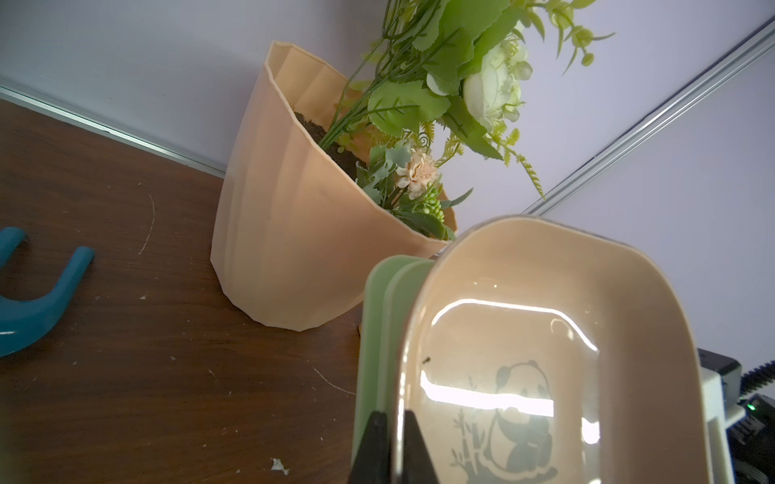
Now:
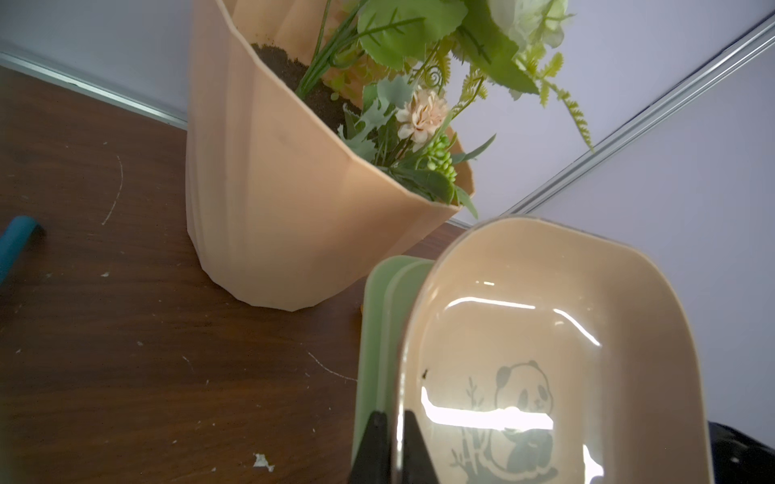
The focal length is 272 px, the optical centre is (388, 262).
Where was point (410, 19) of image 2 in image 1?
[409, 105]
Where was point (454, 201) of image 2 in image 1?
[445, 237]
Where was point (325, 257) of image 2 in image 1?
[341, 281]
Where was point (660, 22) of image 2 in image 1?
[594, 94]
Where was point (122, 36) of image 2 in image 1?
[160, 95]
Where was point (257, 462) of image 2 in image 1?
[274, 466]
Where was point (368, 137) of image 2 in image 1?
[375, 186]
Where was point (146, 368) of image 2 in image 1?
[179, 380]
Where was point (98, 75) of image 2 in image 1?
[132, 125]
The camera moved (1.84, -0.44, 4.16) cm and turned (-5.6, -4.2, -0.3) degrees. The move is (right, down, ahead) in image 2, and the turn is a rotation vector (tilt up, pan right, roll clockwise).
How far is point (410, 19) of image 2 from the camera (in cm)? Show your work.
Same point in image 1: (409, 105)
Lens distortion: small, but non-square pixels can throw off triangulation
Estimated depth ≈ 15.2 cm
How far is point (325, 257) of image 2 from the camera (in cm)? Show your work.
Same point in image 1: (341, 281)
Lens distortion: small
Corrected for the turn = (341, 281) rotated by (5.6, 4.2, 0.3) degrees = (361, 254)
Disparity in x = 361 − 325 = 36 px
Pixels from centre = 361 − 388 = -27 px
Depth = (focal length × move right − pixels from centre × move ahead) ÷ disparity = (272 × 1.84 − (-27) × 4.16) ÷ 36 = (500.48 − (-112.32)) ÷ 36 = 612.8 ÷ 36 = 17.0 cm
